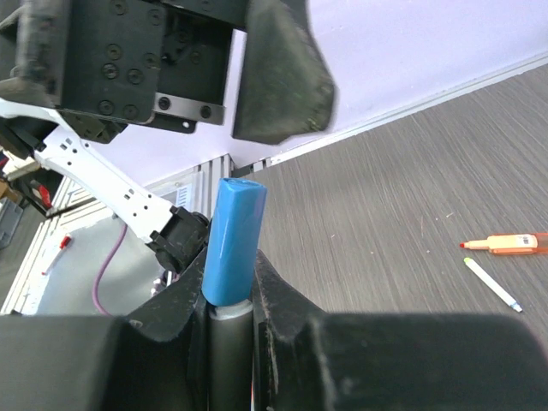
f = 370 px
Which one, the blue pen cap at (x=228, y=278) or the white-bodied pen at (x=478, y=270), is not the rightmost of the two? Return JSON.
Answer:
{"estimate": "the blue pen cap"}
Which edge of the photo, left or right, is the orange pen at (x=545, y=243) nearer to? Return JSON.
Answer:
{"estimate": "right"}
To decrease the gap between the white-bodied pen at (x=478, y=270) and the blue pen cap at (x=228, y=278) by moving only the white-bodied pen at (x=478, y=270), do I sweep it left or right in the image? Return JSON.
Answer:
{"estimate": "left"}
Scanning this image right to left, as in Arabic, would you reach the orange pen at (x=545, y=243) before or after the centre? Return JSON.
Answer:
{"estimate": "before"}
